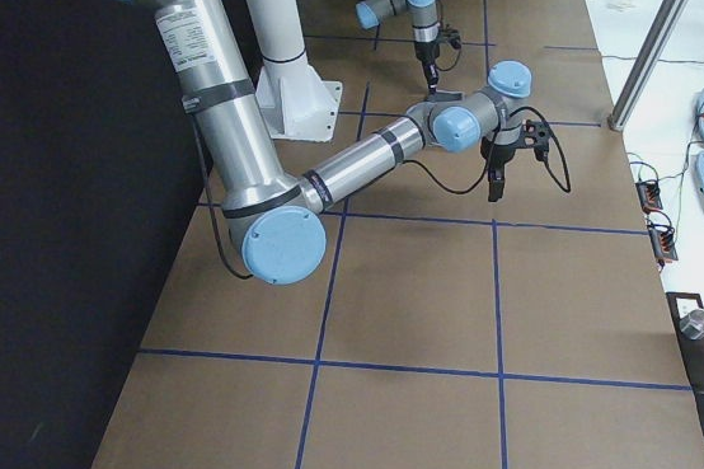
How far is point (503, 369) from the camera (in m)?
1.016
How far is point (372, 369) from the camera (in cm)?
101.6
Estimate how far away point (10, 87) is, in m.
0.732
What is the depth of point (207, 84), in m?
0.590
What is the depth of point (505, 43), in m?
1.699
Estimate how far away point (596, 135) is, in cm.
143.2
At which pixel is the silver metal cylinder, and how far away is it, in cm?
(698, 323), 109.4 cm
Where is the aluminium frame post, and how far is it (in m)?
(667, 24), 1.142 m
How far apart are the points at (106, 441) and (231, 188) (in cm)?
66.2
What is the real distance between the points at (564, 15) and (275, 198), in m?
1.611
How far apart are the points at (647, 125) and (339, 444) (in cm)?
140.9
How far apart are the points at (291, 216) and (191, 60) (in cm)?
22.8
